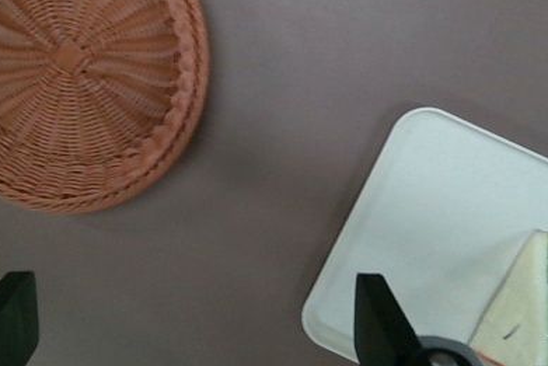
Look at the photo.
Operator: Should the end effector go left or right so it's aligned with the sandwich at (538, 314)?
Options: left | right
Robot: right
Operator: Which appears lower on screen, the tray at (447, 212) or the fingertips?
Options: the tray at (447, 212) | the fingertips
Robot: the fingertips
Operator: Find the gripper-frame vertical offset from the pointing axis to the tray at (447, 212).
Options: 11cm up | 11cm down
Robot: 11cm down
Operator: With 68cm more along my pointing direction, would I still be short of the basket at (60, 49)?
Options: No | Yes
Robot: No
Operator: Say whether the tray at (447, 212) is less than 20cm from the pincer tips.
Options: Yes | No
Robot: No
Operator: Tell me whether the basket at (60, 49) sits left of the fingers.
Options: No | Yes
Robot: Yes
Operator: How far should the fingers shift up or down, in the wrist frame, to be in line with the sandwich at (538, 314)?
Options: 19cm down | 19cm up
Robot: 19cm down
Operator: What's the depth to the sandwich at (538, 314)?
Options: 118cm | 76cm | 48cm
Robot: 48cm
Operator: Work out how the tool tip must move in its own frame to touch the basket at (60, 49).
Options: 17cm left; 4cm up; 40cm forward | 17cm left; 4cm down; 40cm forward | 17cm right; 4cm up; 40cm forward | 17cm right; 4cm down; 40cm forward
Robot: 17cm left; 4cm up; 40cm forward
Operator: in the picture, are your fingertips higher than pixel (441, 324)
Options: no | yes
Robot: yes
